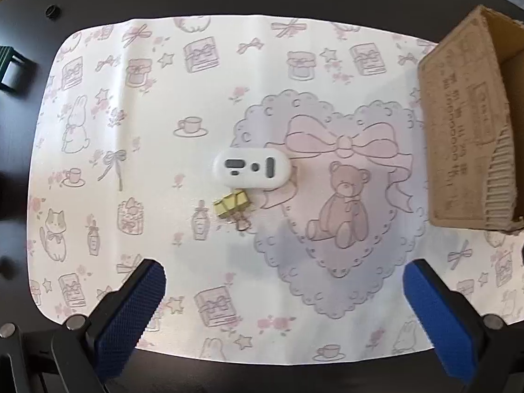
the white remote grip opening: 4 centimeters
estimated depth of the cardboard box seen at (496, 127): 18 centimeters
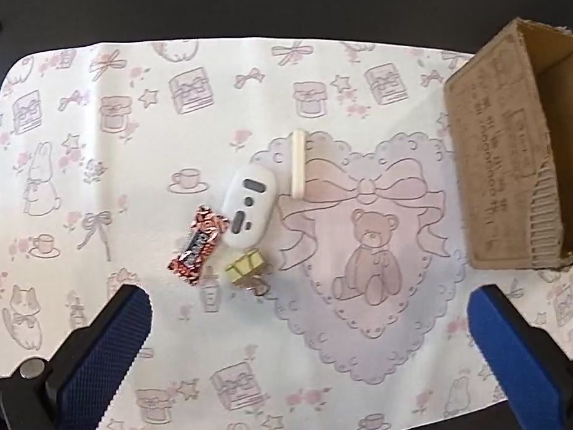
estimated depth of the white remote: 31 centimeters
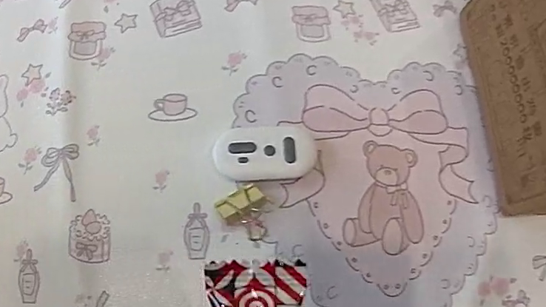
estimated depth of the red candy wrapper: 12 centimeters
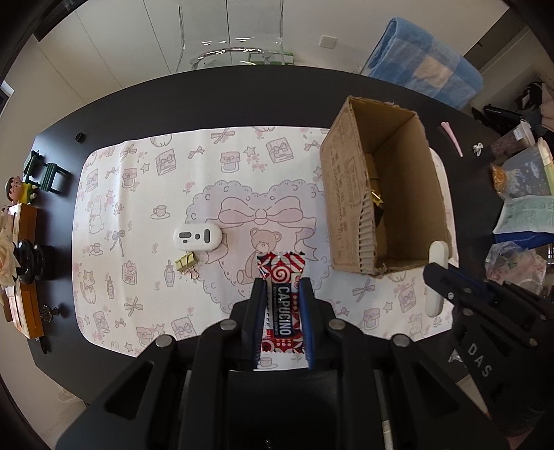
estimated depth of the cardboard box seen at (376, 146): 31 centimeters
